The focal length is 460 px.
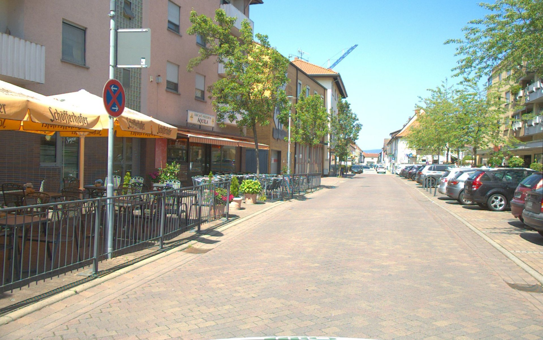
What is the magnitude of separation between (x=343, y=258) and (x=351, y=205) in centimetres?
928

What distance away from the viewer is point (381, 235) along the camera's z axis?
10.3 m

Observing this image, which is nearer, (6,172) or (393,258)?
(393,258)

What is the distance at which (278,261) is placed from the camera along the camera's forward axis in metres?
7.48

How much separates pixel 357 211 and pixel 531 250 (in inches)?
250

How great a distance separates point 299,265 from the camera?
7.19 meters

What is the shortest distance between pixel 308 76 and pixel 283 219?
118ft

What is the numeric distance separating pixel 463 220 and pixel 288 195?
922cm

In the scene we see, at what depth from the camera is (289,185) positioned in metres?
22.5

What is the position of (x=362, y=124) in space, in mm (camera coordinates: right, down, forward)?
(10276, -4808, 53882)

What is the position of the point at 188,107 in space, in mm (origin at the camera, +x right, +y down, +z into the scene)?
(-4615, -3007, 24158)

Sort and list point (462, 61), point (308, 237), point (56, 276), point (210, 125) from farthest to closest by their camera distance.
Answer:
point (210, 125) → point (462, 61) → point (308, 237) → point (56, 276)

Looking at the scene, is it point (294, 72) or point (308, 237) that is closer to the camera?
point (308, 237)

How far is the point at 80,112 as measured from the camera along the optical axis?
22.6 ft

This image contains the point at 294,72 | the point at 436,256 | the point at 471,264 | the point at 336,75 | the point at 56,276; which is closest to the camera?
the point at 56,276

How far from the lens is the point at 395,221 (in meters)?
12.9

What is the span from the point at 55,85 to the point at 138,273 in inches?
435

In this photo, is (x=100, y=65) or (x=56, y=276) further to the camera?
(x=100, y=65)

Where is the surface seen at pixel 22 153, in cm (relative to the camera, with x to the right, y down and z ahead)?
(-789, -41, 1422)

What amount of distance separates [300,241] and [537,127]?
3489cm

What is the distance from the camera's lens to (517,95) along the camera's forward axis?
1669 inches

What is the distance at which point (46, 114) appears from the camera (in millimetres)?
6211

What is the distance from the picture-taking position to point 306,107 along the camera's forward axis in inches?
1200
